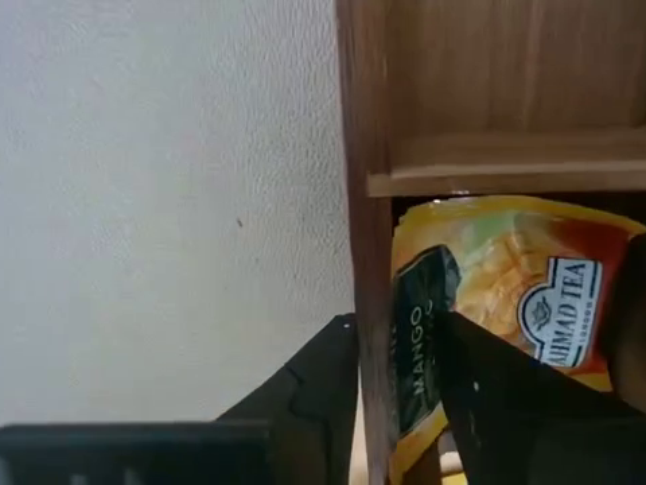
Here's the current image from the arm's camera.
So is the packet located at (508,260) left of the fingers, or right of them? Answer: Right.
